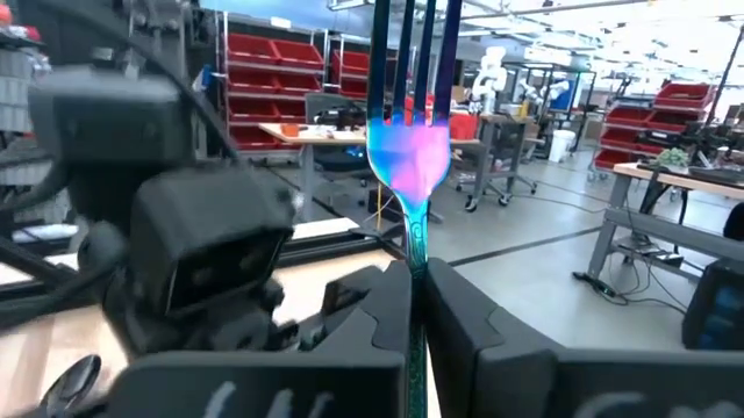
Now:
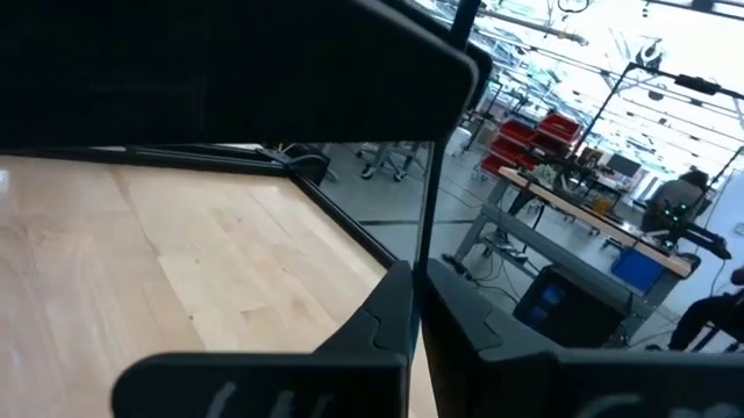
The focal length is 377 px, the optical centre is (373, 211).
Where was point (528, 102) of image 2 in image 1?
[635, 79]
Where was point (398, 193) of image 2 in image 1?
[507, 217]
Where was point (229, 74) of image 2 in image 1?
moved
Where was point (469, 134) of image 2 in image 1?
[572, 134]
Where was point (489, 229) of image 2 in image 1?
[623, 234]
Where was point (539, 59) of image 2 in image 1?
[634, 32]
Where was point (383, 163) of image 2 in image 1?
[484, 190]
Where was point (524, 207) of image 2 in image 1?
[661, 198]
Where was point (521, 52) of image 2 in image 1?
[608, 32]
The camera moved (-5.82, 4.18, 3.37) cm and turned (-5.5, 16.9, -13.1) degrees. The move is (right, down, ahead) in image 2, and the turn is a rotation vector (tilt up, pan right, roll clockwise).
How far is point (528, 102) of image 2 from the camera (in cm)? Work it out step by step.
In image 1: (635, 79)
Lens distortion: small
Corrected for the turn = (635, 79) rotated by (5.5, -16.9, 13.1) degrees = (523, 105)
Parallax in x = 523 - 528 = -5 px, too small to triangulate
Estimated depth ~ 455.4 cm
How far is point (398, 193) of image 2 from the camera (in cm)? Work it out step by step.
In image 1: (507, 217)
Lens distortion: small
Corrected for the turn = (507, 217) rotated by (5.5, -16.9, 13.1) degrees = (391, 198)
Parallax in x = 391 - 398 = -7 px, too small to triangulate
Estimated depth ~ 391.9 cm
